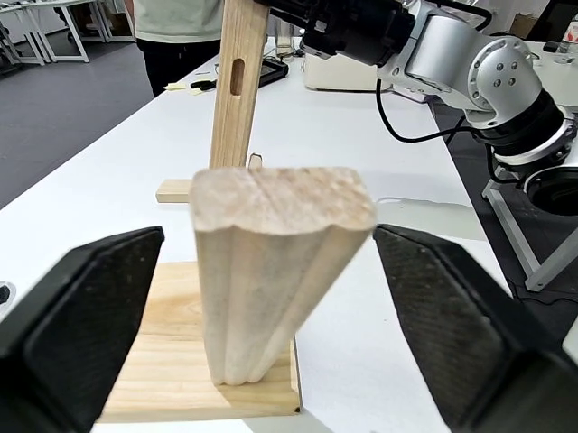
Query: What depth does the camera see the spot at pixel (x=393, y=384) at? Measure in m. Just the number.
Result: 0.217
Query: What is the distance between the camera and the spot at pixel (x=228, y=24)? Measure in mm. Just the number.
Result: 210
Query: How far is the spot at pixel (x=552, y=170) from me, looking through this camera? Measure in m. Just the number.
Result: 0.269
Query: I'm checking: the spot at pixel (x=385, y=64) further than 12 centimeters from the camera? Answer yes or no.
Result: yes
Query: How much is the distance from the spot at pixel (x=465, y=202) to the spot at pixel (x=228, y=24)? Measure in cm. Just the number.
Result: 37.4
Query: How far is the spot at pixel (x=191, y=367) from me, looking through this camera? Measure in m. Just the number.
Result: 0.208
